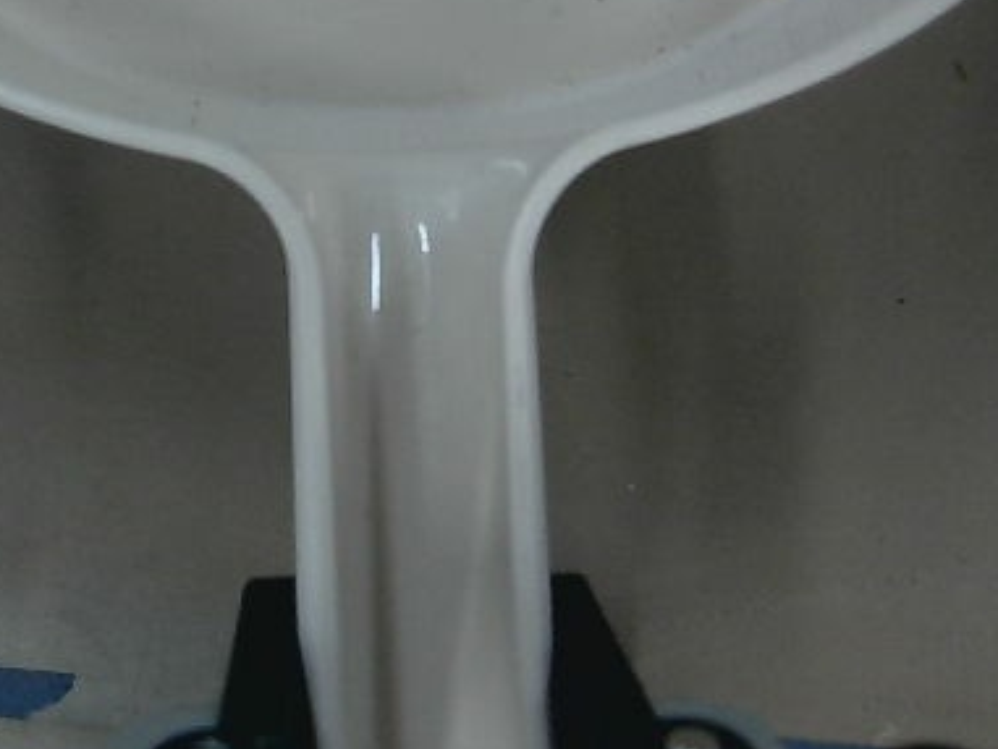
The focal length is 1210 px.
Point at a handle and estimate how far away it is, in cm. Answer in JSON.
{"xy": [417, 467], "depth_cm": 14.6}
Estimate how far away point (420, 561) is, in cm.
14.5
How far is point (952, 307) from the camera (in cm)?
22.9
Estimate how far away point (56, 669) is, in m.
0.245
